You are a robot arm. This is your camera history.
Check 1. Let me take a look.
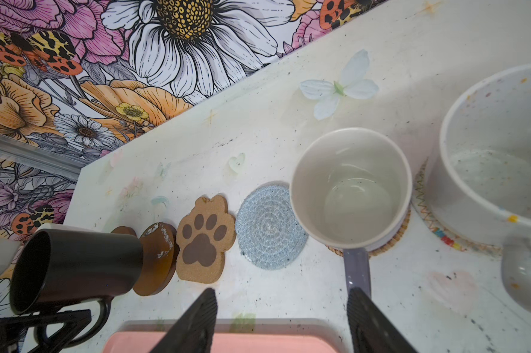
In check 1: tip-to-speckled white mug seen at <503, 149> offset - 18.6 cm to the right, 3.5 cm up, 10.2 cm forward
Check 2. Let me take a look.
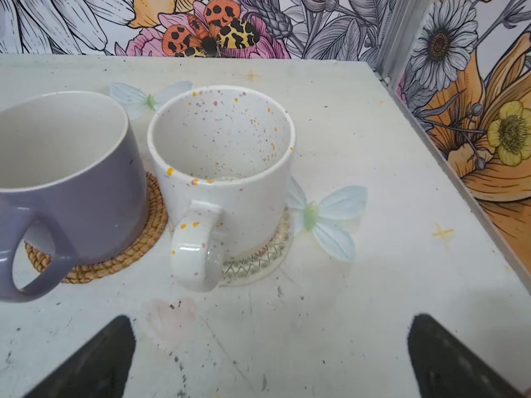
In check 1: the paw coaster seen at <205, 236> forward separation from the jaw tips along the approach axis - 17.3 cm
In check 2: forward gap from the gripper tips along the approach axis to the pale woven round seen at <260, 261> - 10.4 cm
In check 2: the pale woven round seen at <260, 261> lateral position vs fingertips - 1.0 cm to the left
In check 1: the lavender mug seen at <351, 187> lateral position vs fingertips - 7.5 cm to the right
